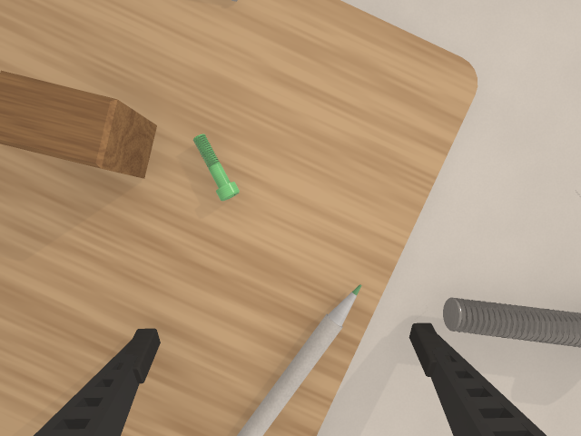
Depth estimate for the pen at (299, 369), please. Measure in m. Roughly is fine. The pen at (299, 369) sits about 0.11 m away.
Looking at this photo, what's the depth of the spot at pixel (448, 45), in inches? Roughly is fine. 5 in or so.
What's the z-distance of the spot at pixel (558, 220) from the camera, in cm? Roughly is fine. The depth is 12 cm.
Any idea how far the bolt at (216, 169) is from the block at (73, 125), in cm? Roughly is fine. Close to 4 cm.
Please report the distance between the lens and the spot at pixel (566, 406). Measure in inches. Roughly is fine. 5 in from the camera.
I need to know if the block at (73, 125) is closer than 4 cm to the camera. No
